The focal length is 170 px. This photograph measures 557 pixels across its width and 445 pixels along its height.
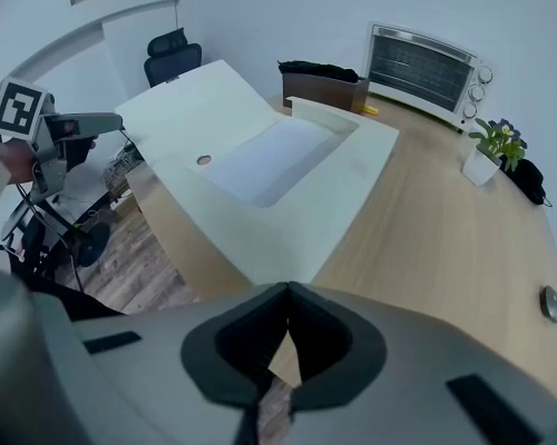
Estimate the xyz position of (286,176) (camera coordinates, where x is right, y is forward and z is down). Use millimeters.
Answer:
(12, 241, -68)

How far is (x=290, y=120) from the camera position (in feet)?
1.105

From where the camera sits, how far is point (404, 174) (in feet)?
0.783

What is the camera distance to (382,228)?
0.620 ft

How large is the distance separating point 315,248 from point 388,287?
101 mm

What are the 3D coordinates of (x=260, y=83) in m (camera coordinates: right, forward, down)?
(-0.145, 0.980, -1.003)

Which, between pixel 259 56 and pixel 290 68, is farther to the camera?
pixel 259 56

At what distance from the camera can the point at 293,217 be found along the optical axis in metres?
0.141

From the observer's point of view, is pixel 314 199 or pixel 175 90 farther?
pixel 175 90

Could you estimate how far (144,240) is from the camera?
112.0 centimetres

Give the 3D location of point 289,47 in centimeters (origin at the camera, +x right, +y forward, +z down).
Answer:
(5.1, 65.9, -99.6)

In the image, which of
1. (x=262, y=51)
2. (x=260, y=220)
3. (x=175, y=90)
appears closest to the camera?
(x=260, y=220)

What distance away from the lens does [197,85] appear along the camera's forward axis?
30.8 cm

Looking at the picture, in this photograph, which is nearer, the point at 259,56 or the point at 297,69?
the point at 297,69

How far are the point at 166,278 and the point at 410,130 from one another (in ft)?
4.572

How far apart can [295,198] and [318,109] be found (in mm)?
243

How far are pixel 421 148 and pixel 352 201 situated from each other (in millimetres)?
322

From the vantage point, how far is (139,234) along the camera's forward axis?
3.768ft

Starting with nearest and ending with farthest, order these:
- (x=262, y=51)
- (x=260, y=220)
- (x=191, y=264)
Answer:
(x=260, y=220) < (x=191, y=264) < (x=262, y=51)

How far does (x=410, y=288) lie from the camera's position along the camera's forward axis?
14.7cm

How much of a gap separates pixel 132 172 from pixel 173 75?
1219 millimetres

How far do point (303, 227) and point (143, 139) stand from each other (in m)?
0.356

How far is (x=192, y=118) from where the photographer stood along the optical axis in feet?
0.977
